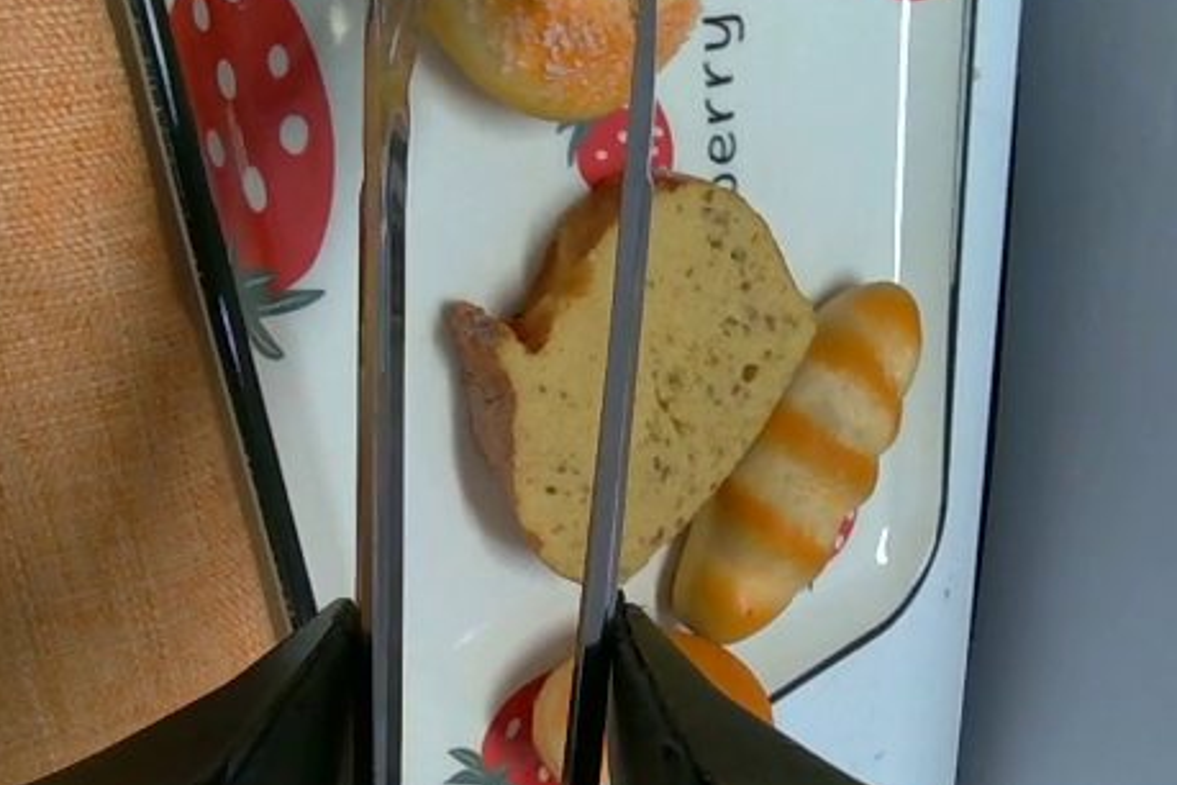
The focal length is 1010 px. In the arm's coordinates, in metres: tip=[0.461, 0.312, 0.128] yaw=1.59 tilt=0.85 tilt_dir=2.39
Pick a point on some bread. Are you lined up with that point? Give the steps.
Bread: at (762, 540)
Spot straight below the gripper: (232, 477)
Offset right in the image ~ 0.156 m
Offset up in the image ~ -0.042 m
Image right, in the arm's axes = (cos(yaw), sin(yaw)) = (cos(1.59), sin(1.59)) = (-0.019, 1.000)
Image up, in the arm's axes = (-sin(yaw), cos(yaw)) = (-1.000, -0.019)
Move = offset right * image right + offset up * image up = 0.156 * (-0.019, 1.000) + (-0.042) * (-1.000, -0.019) = (0.039, 0.157) m
Goal = tip + move = (0.461, 0.312) + (0.039, 0.157) = (0.500, 0.469) m
Length of the move = sqrt(0.039**2 + 0.157**2) = 0.162 m
Lined up (within 0.02 m)? 0.162 >= 0.02, so no
